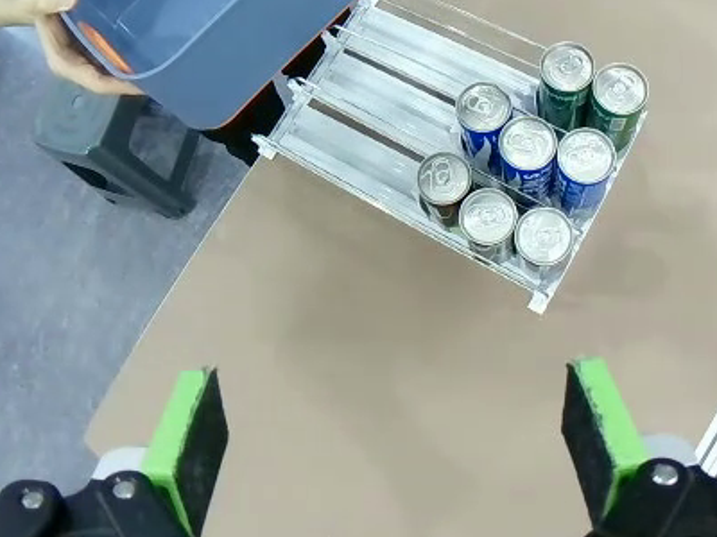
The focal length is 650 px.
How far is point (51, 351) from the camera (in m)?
1.694
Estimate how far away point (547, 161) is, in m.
0.552
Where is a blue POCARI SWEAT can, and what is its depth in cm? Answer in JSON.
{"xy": [585, 156], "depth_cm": 54.6}
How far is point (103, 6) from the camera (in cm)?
53.4
